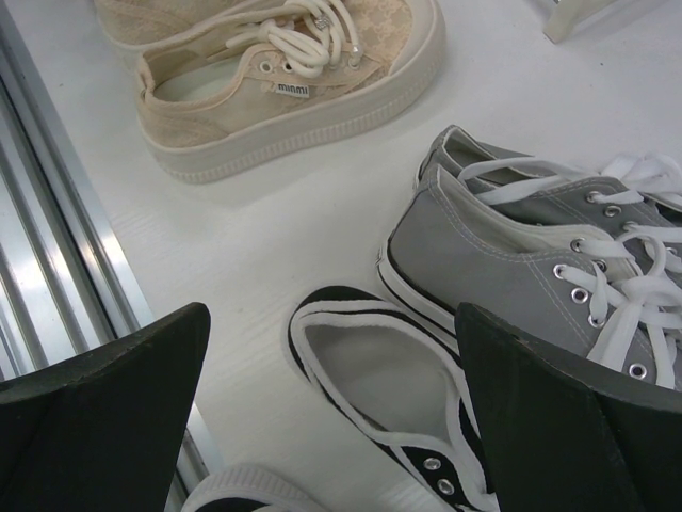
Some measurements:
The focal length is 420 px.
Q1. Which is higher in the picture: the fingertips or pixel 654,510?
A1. The fingertips.

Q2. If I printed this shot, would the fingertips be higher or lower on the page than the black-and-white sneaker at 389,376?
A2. Higher.

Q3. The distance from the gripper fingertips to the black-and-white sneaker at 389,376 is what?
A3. Roughly 15.5 centimeters.

